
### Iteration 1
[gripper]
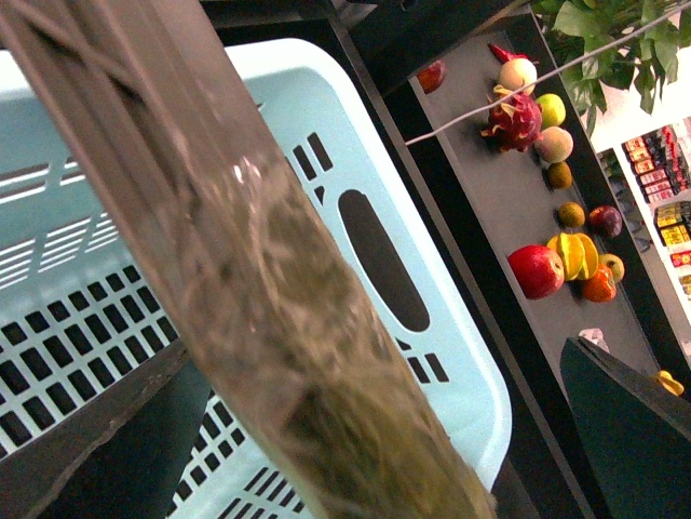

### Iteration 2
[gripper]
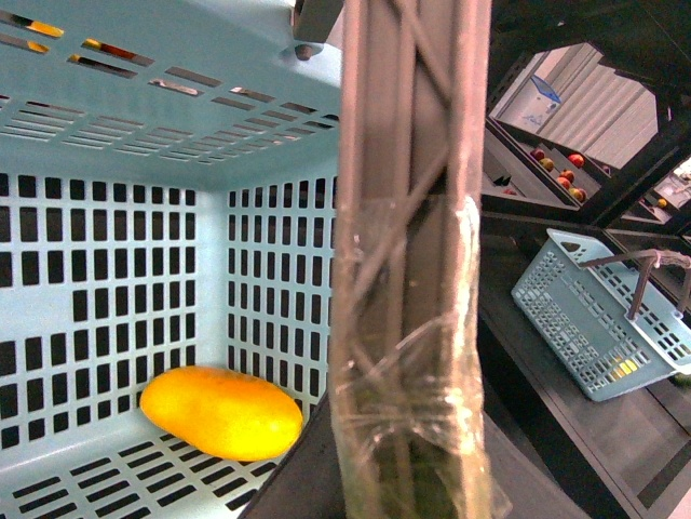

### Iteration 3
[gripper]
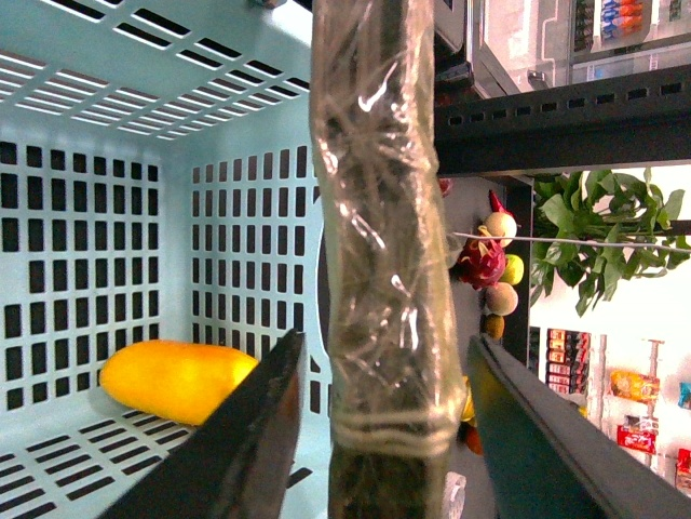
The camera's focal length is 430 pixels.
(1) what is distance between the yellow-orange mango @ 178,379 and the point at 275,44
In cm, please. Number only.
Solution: 22.4
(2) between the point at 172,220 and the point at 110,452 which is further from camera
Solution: point at 172,220
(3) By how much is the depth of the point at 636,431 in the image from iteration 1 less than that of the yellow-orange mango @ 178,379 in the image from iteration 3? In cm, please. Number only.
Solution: 22.4
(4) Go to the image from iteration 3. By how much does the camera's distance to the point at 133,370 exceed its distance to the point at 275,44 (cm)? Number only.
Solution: 10.8
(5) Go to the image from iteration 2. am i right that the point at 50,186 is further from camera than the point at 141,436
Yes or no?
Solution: no
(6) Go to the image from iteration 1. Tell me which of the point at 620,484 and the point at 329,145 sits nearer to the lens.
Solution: point at 620,484
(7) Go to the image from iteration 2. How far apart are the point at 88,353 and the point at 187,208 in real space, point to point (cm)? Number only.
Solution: 13.0
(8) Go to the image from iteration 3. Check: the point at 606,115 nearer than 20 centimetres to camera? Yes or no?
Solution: no
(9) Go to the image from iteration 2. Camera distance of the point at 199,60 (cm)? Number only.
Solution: 15.4
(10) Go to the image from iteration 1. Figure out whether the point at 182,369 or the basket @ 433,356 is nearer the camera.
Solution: point at 182,369
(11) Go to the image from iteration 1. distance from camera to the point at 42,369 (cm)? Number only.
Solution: 28.2
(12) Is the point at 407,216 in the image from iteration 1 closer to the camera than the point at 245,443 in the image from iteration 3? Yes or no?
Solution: no
